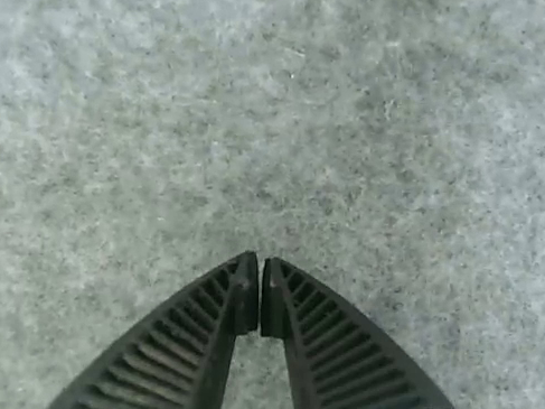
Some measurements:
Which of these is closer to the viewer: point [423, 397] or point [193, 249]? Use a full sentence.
Between point [193, 249] and point [423, 397], the nearer to the camera turns out to be point [423, 397].
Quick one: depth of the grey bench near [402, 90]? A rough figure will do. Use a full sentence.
The grey bench near [402, 90] is at a depth of 5in.
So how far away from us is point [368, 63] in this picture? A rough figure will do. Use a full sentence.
Point [368, 63] appears at a camera distance of 5in.
